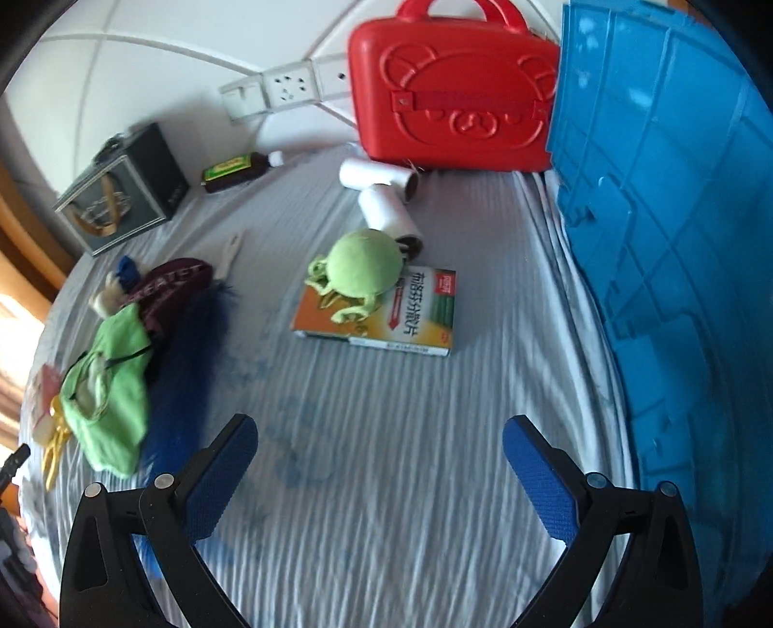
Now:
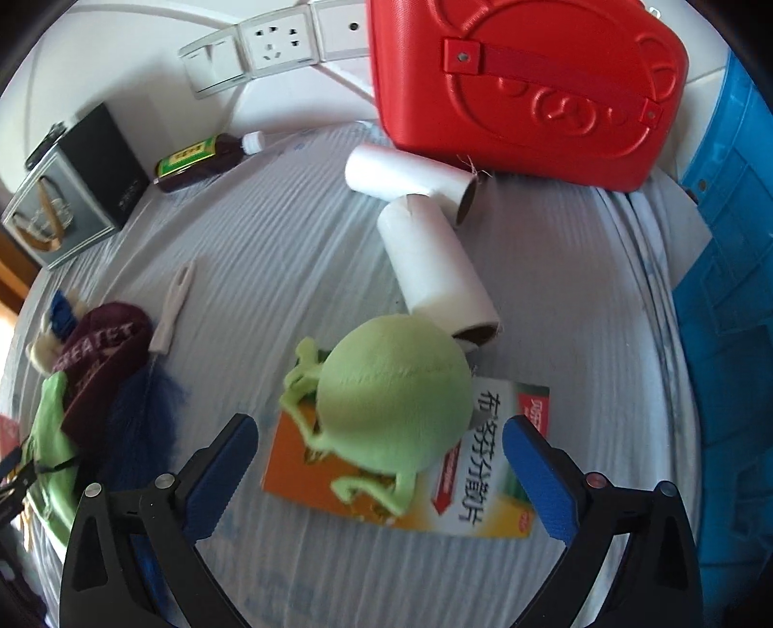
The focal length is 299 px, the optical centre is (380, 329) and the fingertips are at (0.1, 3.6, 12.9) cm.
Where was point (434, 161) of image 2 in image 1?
[393, 165]
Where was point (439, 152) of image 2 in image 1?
[396, 159]
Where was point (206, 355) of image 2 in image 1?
[254, 278]
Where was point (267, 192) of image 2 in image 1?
[289, 190]
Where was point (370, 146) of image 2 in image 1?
[355, 158]
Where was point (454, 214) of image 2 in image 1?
[403, 194]
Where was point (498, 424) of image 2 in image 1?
[424, 286]
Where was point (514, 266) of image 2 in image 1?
[442, 220]
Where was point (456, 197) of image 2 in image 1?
[403, 183]
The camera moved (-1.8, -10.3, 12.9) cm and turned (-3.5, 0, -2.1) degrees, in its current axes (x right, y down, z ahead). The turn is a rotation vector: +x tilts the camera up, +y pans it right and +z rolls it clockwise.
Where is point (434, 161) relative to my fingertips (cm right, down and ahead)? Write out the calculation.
In image 1: (393, 165)
Lens distortion: too large to triangulate
Estimated depth ≈ 19.3 cm
Right of the camera ≈ 4.0 cm
Down from the camera ≈ -12.4 cm
Offset = (right, down, depth) - fingertips = (4.0, -12.4, 19.3) - (0.1, 3.6, 12.9) = (3.9, -16.0, 6.4) cm
Would closing now pinch that exact spot? no
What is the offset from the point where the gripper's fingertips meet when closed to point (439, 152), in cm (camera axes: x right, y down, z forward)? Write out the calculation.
In image 1: (396, 159)
Lens distortion: too large to triangulate
Estimated depth ≈ 21.0 cm
Right of the camera ≈ 4.8 cm
Down from the camera ≈ -14.5 cm
Offset = (right, down, depth) - fingertips = (4.8, -14.5, 21.0) - (0.1, 3.6, 12.9) = (4.7, -18.1, 8.1) cm
Would closing now pinch that exact spot? no
